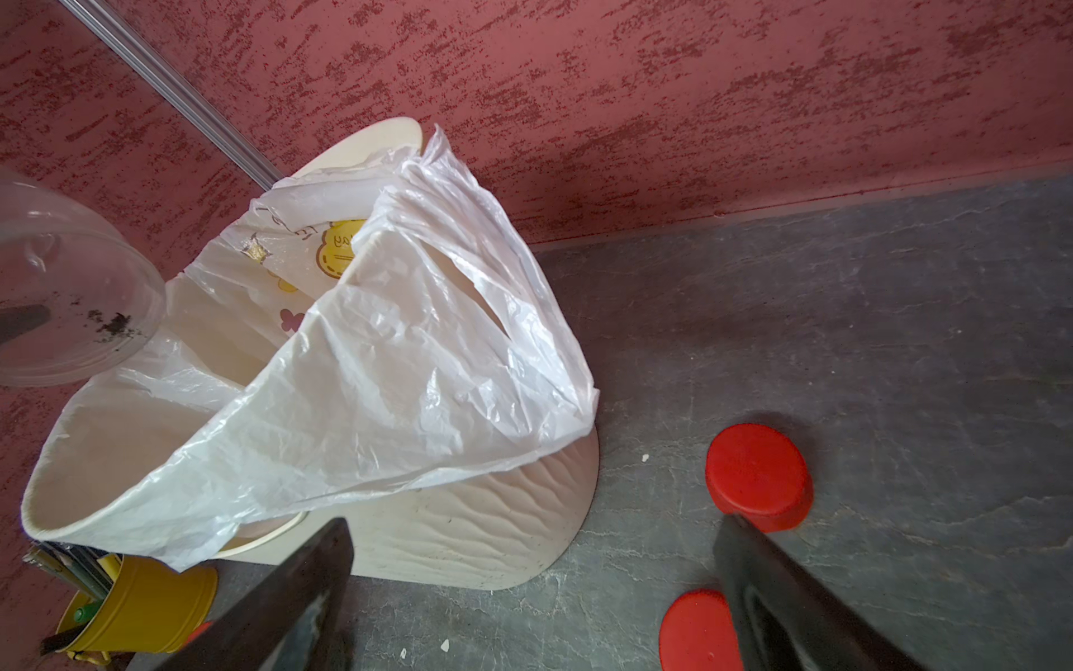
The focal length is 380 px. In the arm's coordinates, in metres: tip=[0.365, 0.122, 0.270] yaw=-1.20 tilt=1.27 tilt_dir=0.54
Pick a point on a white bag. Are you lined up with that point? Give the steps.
White bag: pixel (426, 383)
Going straight down, the gripper lands at: (701, 645)
Offset right in the picture ≈ -0.050 m
Offset up in the picture ≈ 0.062 m
Picture right, in the arm's axes = (cos(yaw), sin(yaw)) = (cos(-1.20), sin(-1.20)) = (0.362, -0.932)
Picture up, in the arm's axes = (-sin(yaw), cos(yaw)) = (0.932, 0.362)
Move = offset right * picture right + offset up * picture up = -0.050 * (0.362, -0.932) + 0.062 * (0.932, 0.362) = (0.040, 0.069) m
Goal = tip + move = (0.365, 0.122) + (0.040, 0.069) = (0.405, 0.191) m
Distance to move = sqrt(0.040^2 + 0.069^2) = 0.080 m
Lined up (within 0.02 m)? 0.080 >= 0.02, so no
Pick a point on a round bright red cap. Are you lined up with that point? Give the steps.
Round bright red cap: pixel (758, 478)
Going straight down, the gripper lands at: (701, 645)
Offset right in the picture ≈ 0.065 m
Offset up in the picture ≈ 0.085 m
Picture right, in the arm's axes = (cos(yaw), sin(yaw)) = (cos(-1.20), sin(-1.20)) = (0.362, -0.932)
Picture up, in the arm's axes = (-sin(yaw), cos(yaw)) = (0.932, 0.362)
Move = offset right * picture right + offset up * picture up = 0.065 * (0.362, -0.932) + 0.085 * (0.932, 0.362) = (0.103, -0.030) m
Goal = tip + move = (0.365, 0.122) + (0.103, -0.030) = (0.468, 0.092) m
Distance to move = sqrt(0.103^2 + (-0.030)^2) = 0.107 m
Lined up (within 0.02 m)? 0.107 >= 0.02, so no
